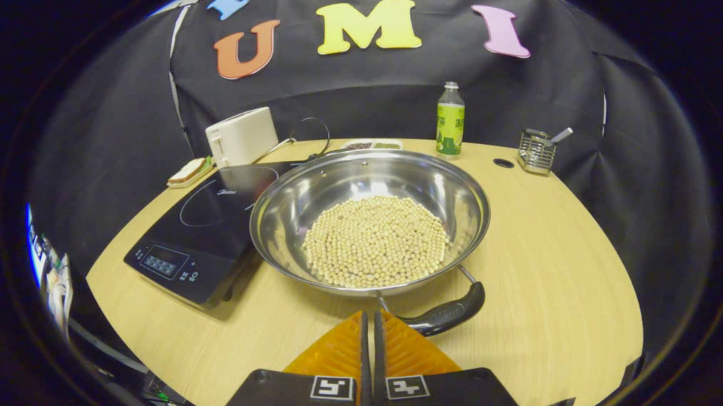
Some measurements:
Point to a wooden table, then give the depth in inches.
x=551, y=264, 8.5 inches
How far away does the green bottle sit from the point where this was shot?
Close to 18.1 inches.
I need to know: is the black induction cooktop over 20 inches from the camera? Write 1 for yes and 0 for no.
0
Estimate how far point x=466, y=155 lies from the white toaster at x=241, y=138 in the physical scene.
Around 23.3 inches, point to point.
